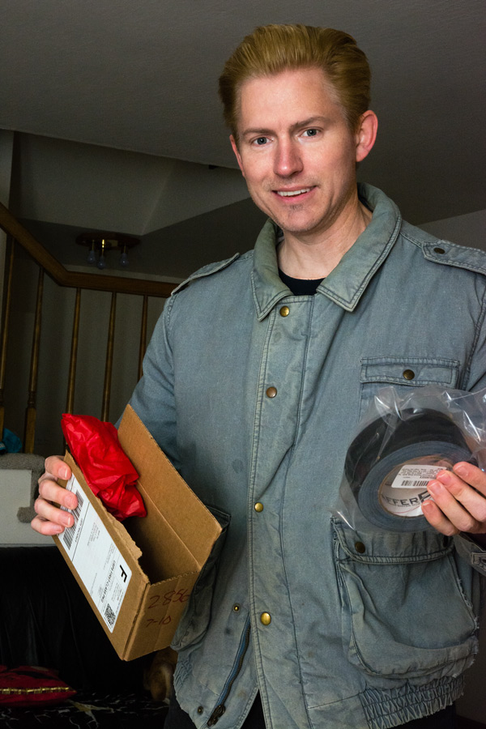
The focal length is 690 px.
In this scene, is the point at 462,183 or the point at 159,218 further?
the point at 159,218

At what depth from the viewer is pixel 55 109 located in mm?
2762

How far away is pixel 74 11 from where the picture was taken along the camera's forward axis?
6.50 ft

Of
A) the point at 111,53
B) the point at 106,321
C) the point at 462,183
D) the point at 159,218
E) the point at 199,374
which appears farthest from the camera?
the point at 106,321

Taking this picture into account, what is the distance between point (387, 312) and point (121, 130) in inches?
88.7

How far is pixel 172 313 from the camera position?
47.7 inches

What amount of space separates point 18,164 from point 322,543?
412 cm

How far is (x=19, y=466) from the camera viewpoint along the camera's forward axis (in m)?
2.60

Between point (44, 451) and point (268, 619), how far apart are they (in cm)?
474

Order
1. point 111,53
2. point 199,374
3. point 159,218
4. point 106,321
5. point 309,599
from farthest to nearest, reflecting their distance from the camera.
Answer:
1. point 106,321
2. point 159,218
3. point 111,53
4. point 199,374
5. point 309,599

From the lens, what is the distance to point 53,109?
276 centimetres

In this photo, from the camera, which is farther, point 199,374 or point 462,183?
point 462,183

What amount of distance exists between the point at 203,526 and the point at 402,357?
0.38m

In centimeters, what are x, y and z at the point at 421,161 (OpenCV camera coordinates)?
(76, -87, 295)

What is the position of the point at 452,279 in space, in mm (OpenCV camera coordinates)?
(295, -121, 975)

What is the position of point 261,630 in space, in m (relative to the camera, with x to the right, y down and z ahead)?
(0.03, 0.37, 0.96)

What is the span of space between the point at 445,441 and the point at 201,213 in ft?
11.9

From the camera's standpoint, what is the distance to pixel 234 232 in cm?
451

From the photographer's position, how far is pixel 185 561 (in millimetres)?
816

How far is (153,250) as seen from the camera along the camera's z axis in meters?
5.20

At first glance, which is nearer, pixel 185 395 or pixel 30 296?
pixel 185 395

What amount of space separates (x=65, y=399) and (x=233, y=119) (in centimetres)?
466

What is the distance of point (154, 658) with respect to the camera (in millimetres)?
2748
